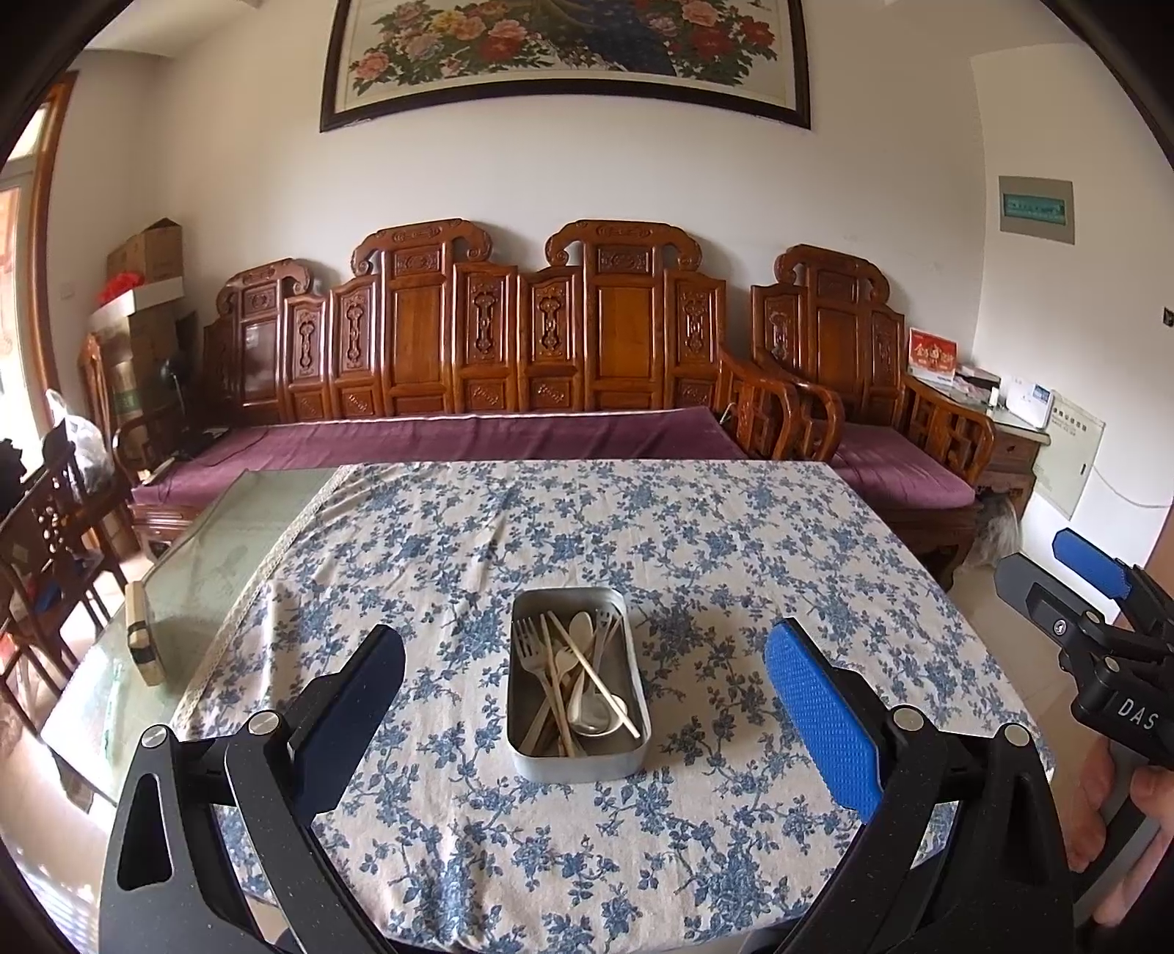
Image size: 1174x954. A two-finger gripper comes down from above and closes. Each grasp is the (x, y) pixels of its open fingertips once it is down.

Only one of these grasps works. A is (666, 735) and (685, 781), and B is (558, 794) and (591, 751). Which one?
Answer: B

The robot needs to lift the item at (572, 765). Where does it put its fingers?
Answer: [[589, 793], [599, 751]]

